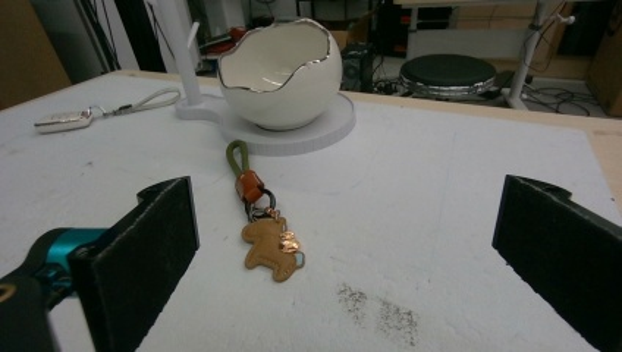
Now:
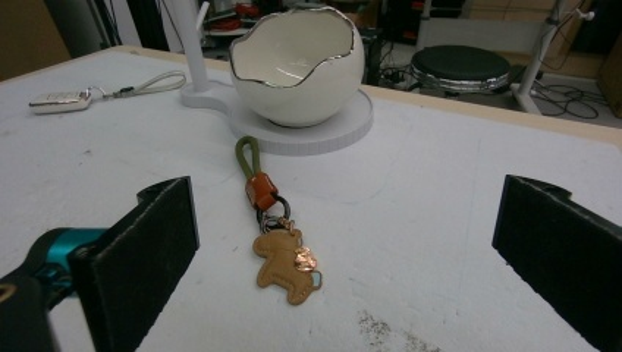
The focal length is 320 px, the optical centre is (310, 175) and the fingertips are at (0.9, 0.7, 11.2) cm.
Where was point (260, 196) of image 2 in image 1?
[248, 190]
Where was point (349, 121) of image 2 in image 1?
[332, 122]
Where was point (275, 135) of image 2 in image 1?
[262, 138]
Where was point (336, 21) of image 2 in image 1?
[314, 31]
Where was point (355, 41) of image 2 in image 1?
[331, 48]
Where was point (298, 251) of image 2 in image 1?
[282, 235]
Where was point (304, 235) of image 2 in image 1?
[288, 222]
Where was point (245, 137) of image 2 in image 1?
[235, 141]
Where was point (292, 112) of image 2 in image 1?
[277, 115]
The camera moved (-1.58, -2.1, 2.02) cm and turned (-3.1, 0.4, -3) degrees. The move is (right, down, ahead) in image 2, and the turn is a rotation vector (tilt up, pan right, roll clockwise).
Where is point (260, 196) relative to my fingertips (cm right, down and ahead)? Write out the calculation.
Match in image 1: (248, 190)
Lens distortion: small
Without the rotation = (248, 190) rotated by (3.1, -0.4, 3) degrees = (245, 169)
Parallax in y = 169 − 196 = -27 px
Pixels from centre = 169 − 175 = -6 px
Depth = (focal length × move down − pixels from centre × move ahead) ÷ parallax = (320 × (-2.1) − (-6) × 2.02) ÷ (-27) = (-672 − (-12.12)) ÷ (-27) = -659.88 ÷ (-27) = 24.4 cm
Right of the camera = (x − centre x) × depth ÷ focal length = (260 − 310) × 24.4 ÷ 320 = -3.8 cm
Down from the camera = (y − centre y) × depth ÷ focal length = (196 − 175) × 24.4 ÷ 320 = 1.6 cm
From the fingertips = (right, down, depth) − fingertips = (-3.8, 1.6, 24.4) − (0.9, 0.7, 11.2) = (-4.7, 0.9, 13.2) cm
Between the fingers? no
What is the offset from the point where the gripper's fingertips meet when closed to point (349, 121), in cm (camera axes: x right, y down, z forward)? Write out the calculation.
Match in image 1: (332, 122)
Lens distortion: small, but the shift is too small to rely on once the turn is undone
Estimated depth ≈ 34.0 cm
Right of the camera = (x − centre x) × depth ÷ focal length = (349 − 310) × 34.0 ÷ 320 = 4.1 cm
Down from the camera = (y − centre y) × depth ÷ focal length = (121 − 175) × 34.0 ÷ 320 = -5.7 cm
From the fingertips = (right, down, depth) − fingertips = (4.1, -5.7, 34.0) − (0.9, 0.7, 11.2) = (3.2, -6.4, 22.8) cm
Between the fingers? no
